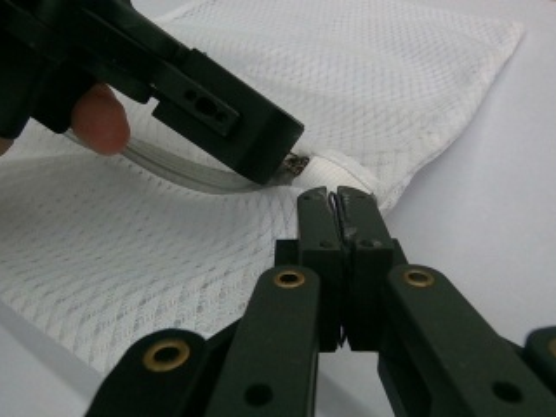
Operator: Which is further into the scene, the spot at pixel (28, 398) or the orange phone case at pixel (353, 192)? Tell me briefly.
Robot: I don't see the orange phone case anywhere in the frame.
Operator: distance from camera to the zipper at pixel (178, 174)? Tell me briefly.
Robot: I'd estimate 188 mm.
